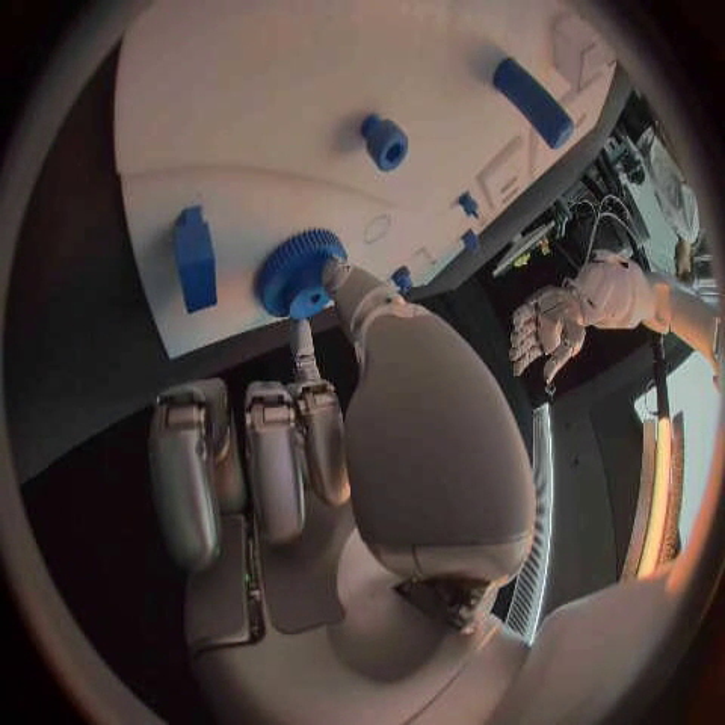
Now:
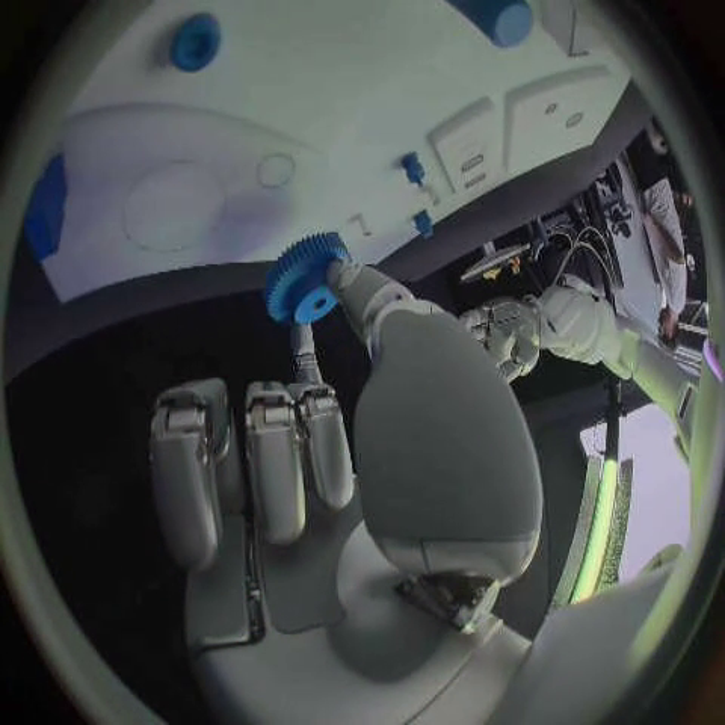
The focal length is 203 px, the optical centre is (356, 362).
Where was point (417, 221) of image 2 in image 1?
[465, 239]
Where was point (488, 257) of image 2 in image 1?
[517, 245]
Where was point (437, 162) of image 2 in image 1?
[483, 192]
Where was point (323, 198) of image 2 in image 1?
[404, 241]
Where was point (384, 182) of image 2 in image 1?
[446, 218]
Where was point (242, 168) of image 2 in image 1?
[357, 228]
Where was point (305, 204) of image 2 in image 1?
[391, 248]
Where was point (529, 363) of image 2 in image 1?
[578, 342]
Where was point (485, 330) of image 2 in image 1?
[534, 322]
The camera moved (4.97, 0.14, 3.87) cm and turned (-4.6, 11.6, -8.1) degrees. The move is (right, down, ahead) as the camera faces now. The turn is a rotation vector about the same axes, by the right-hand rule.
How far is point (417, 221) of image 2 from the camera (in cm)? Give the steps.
In image 1: (465, 239)
Lens distortion: too large to triangulate
Depth by eye ≈ 23.0 cm
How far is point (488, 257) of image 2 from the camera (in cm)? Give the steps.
In image 1: (517, 245)
Lens distortion: too large to triangulate
Depth by eye ≈ 126.0 cm
